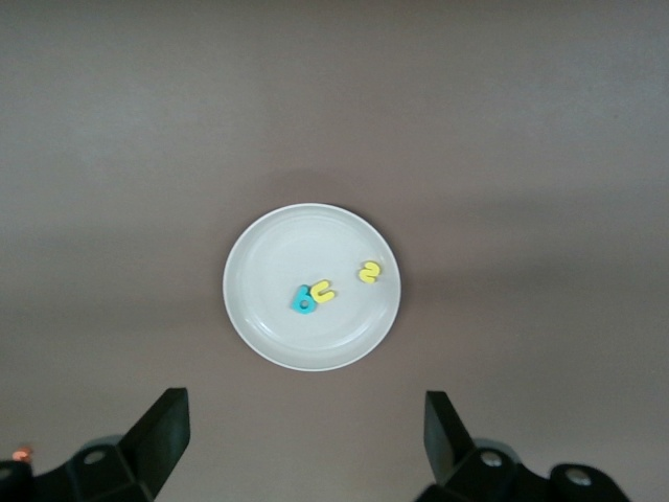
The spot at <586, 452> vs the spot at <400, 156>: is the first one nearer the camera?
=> No
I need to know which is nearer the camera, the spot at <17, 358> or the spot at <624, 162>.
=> The spot at <624, 162>
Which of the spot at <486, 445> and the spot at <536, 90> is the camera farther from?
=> The spot at <486, 445>
